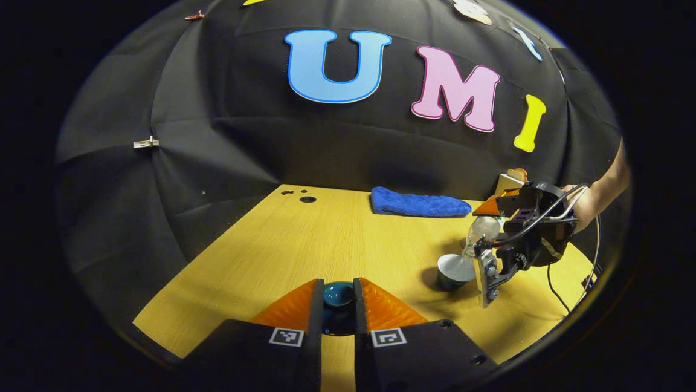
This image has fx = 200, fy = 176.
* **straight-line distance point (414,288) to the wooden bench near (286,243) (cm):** 28.2
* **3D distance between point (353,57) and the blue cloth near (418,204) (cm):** 58.3
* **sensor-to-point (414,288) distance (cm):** 29.0
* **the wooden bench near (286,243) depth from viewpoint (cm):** 39.6
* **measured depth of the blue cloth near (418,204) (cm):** 63.8
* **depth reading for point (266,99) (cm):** 51.1
